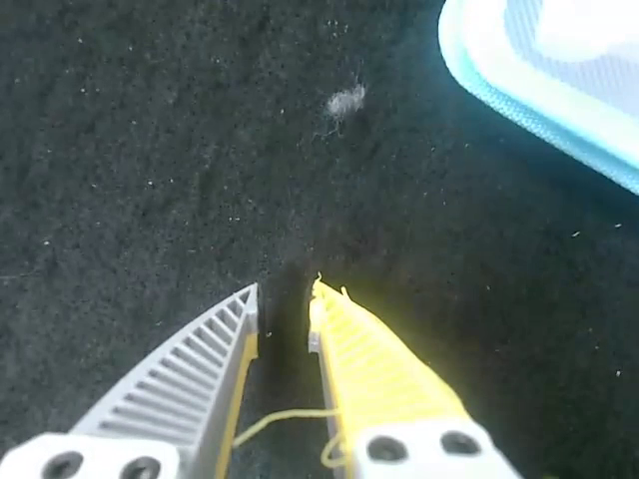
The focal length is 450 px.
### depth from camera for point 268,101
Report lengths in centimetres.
I'd estimate 14.9 centimeters.

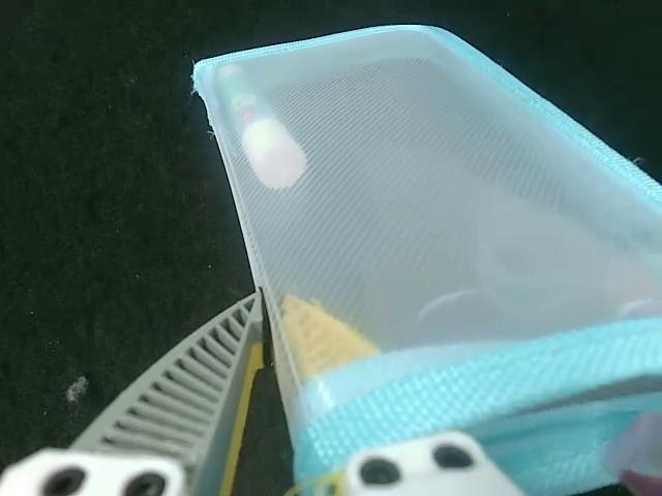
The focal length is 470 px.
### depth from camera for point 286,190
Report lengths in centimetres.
I'd estimate 19.0 centimeters.

